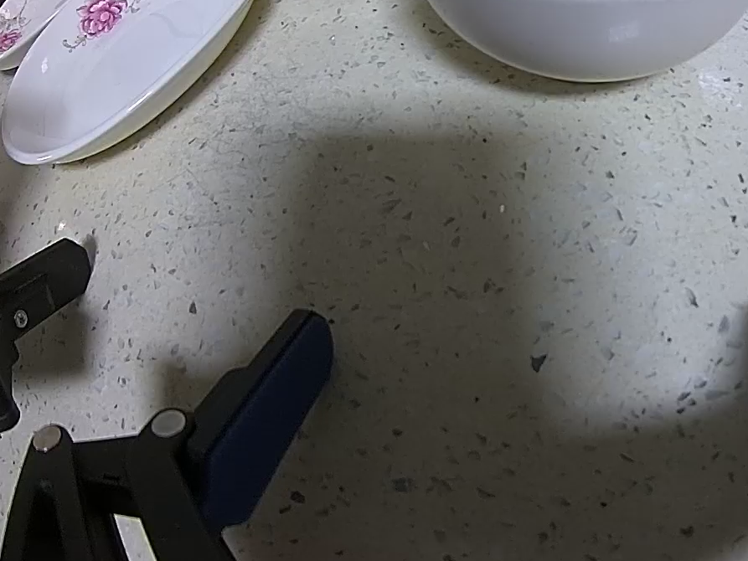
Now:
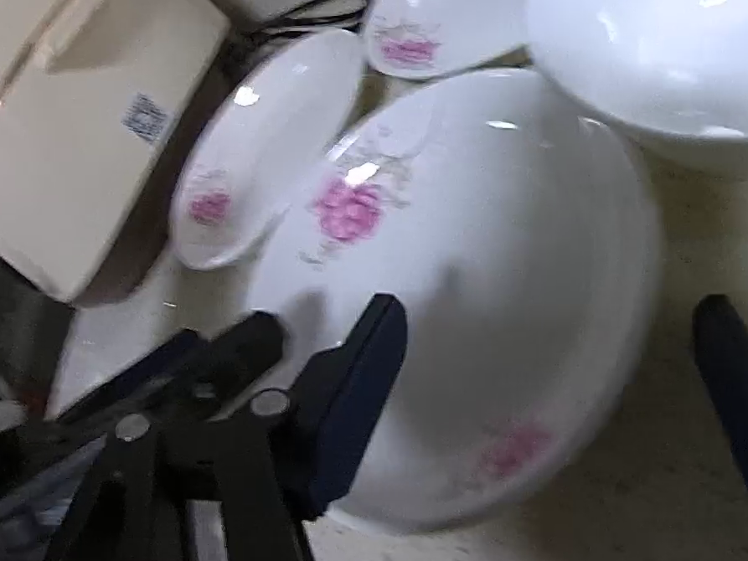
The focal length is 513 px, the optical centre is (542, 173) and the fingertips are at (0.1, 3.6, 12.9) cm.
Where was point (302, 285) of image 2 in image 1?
[58, 64]
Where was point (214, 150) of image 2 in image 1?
out of view
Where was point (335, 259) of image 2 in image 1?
[82, 46]
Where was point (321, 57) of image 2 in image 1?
out of view
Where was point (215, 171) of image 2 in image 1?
[16, 16]
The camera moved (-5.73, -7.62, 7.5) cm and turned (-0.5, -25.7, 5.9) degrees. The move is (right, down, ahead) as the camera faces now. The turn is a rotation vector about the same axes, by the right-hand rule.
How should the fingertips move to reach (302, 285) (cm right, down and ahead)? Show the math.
Match in image 1: (58, 64)
Lens distortion: too large to triangulate
Depth ≈ 16.2 cm
Right of the camera ≈ -8.3 cm
Down from the camera ≈ 3.9 cm
Offset = (right, down, depth) - fingertips = (-8.3, 3.9, 16.2) - (0.1, 3.6, 12.9) = (-8.4, 0.3, 3.3) cm
Between the fingers? no
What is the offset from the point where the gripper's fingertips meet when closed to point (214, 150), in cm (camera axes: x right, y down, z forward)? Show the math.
Match in image 1: out of view, so can't triangulate
Depth ≈ 26.1 cm
Right of the camera ≈ -19.6 cm
Down from the camera ≈ -1.4 cm
Offset = (right, down, depth) - fingertips = (-19.6, -1.4, 26.1) - (0.1, 3.6, 12.9) = (-19.7, -5.0, 13.2) cm
Between the fingers? no
